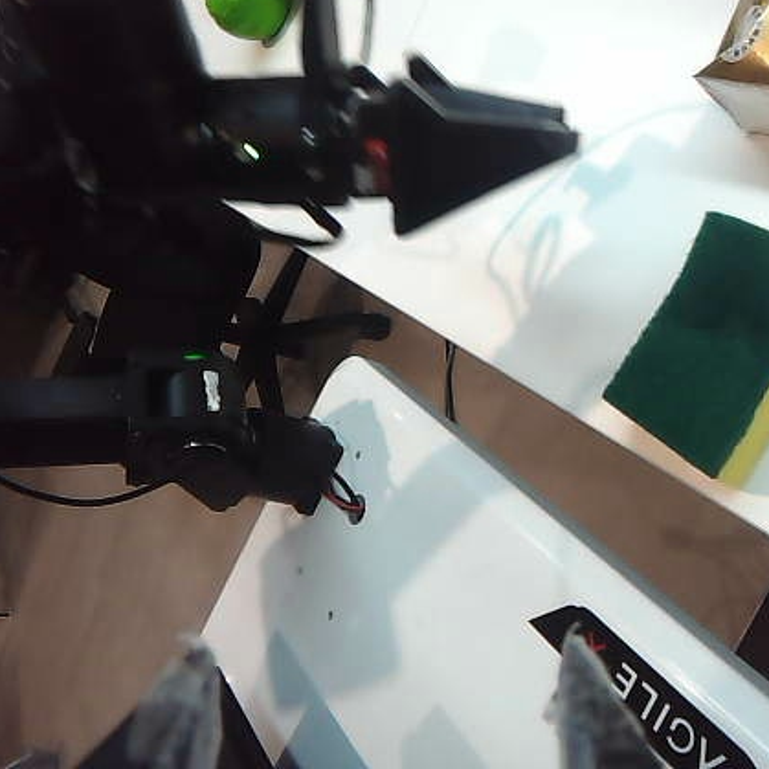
- If the gripper's shell got scuffed by the sponge, which side, left or right in the camera's view, would the scuff least likely be on?
- Left
- Which direction in the picture, left or right, would the sponge travel if it were pushed directly away from the gripper?
- Right
